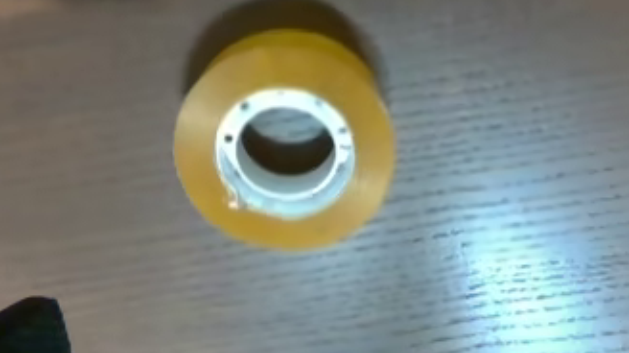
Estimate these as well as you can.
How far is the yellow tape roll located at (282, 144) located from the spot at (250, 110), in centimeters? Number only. 2.4
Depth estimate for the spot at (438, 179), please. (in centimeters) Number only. 17.9
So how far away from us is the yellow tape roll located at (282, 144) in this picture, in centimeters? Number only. 17.5
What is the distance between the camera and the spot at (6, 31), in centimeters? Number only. 16.4
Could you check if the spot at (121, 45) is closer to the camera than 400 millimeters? Yes
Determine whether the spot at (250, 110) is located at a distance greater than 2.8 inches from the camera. Yes
